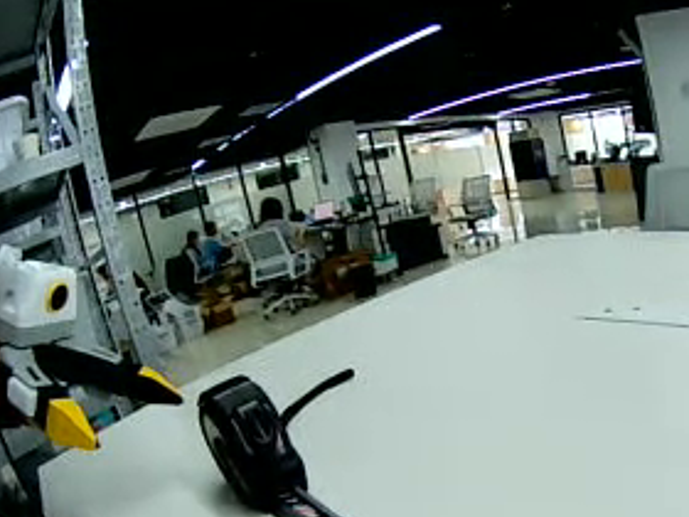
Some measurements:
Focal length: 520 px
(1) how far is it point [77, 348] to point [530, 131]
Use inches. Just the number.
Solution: 230.4
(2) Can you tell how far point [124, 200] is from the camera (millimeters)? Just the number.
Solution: 5901
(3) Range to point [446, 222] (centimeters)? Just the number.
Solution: 543.4
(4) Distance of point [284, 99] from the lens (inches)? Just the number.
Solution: 232.9
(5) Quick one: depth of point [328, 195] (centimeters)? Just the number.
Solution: 598.7
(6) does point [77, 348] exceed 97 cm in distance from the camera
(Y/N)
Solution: N
